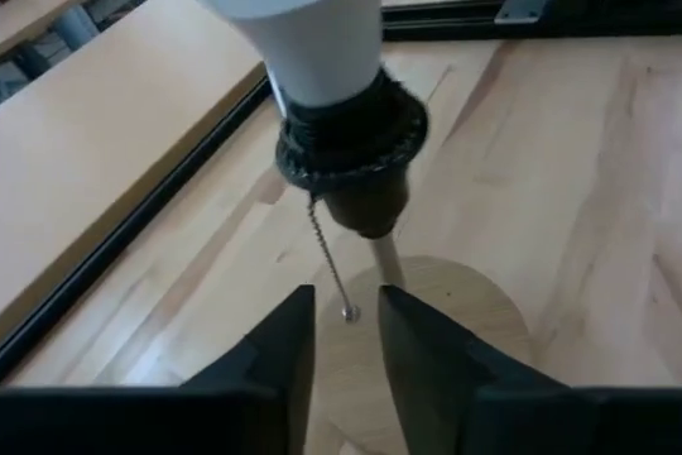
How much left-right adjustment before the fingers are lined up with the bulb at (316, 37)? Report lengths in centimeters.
Left: 0.9 centimetres

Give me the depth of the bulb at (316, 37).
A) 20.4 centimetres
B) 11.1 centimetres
B

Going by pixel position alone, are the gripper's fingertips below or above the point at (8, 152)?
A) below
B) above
A

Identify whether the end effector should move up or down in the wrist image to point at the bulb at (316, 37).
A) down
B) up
B

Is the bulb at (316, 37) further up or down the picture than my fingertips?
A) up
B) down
A

